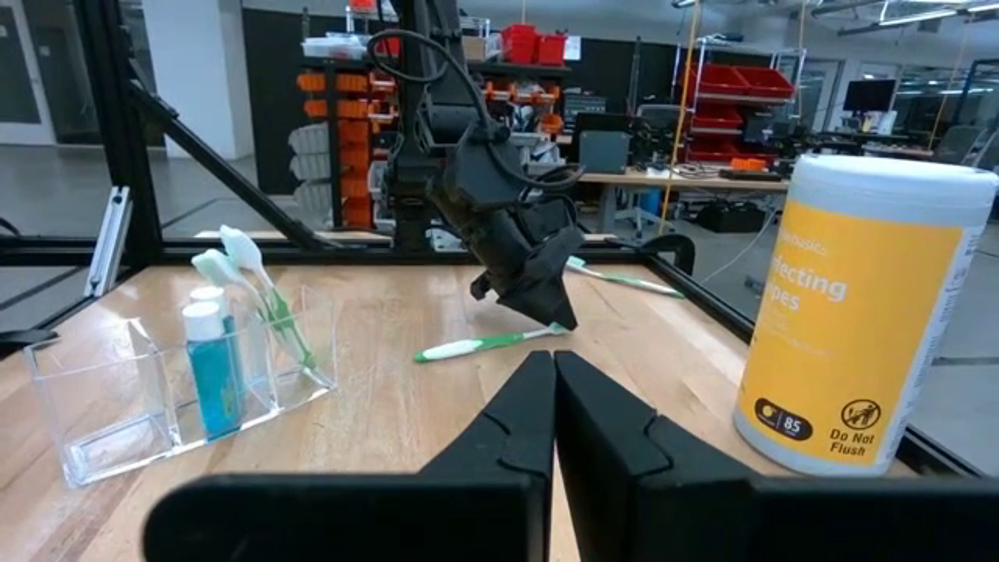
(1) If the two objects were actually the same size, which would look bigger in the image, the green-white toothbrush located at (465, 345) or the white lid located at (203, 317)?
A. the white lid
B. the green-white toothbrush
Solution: A.
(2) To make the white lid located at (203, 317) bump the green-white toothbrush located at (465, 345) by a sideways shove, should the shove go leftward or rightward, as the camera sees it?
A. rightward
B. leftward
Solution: A.
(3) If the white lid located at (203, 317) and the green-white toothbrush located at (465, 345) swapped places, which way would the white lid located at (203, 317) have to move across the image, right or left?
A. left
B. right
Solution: B.
